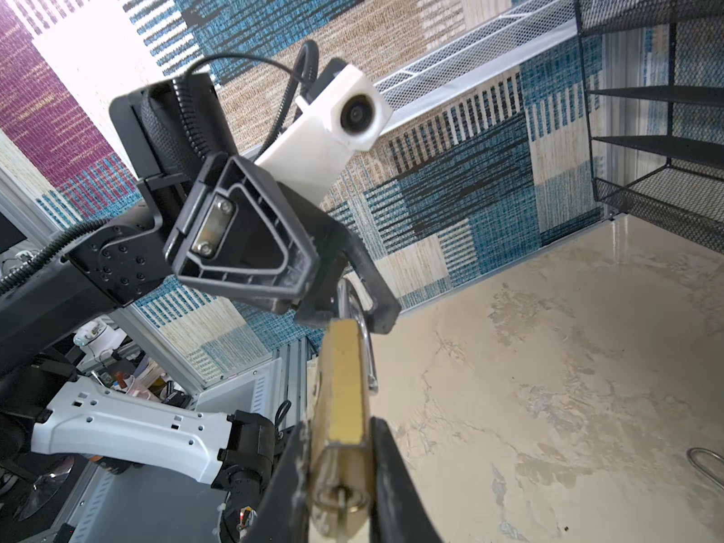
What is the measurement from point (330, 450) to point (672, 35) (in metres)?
0.674

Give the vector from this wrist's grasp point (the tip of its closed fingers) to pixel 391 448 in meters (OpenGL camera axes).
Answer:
(0.015, 0.010, 0.021)

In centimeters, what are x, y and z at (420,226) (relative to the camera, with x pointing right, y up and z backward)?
(11.8, 8.8, -64.6)

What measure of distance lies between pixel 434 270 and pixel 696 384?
410mm

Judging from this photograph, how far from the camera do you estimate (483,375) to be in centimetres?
48.7

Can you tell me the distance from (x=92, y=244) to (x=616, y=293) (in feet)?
2.182

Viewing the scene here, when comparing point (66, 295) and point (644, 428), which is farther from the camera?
point (644, 428)

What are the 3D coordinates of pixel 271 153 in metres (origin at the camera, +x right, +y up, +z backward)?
(-0.054, 0.065, -0.177)

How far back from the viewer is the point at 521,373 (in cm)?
46.8

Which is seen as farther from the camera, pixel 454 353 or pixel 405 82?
pixel 454 353

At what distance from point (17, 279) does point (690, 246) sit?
848mm

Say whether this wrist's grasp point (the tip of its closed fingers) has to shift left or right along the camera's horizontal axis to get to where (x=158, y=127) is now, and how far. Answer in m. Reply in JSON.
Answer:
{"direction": "left", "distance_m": 0.127}

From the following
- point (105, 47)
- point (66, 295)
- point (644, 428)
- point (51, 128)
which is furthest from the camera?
point (51, 128)

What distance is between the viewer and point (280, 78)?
18.86 inches

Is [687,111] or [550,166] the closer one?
[687,111]

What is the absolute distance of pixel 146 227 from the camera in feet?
0.718

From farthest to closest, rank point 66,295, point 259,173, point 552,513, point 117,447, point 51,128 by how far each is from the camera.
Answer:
point 51,128
point 552,513
point 117,447
point 66,295
point 259,173

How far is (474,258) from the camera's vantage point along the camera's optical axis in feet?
2.306

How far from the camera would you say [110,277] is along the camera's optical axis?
0.734 ft

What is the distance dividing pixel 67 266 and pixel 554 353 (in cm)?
57.6

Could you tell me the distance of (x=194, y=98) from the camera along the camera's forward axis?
0.194 metres

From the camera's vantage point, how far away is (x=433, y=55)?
1.552 feet

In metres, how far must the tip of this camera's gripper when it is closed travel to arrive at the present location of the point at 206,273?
0.092

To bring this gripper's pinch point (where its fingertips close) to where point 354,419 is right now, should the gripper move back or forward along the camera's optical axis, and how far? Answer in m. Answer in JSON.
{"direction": "back", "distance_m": 0.022}

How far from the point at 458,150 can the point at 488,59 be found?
0.485 feet

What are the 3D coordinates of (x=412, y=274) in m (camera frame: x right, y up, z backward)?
(0.112, -0.007, -0.698)

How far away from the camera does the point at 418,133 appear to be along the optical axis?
0.560 m
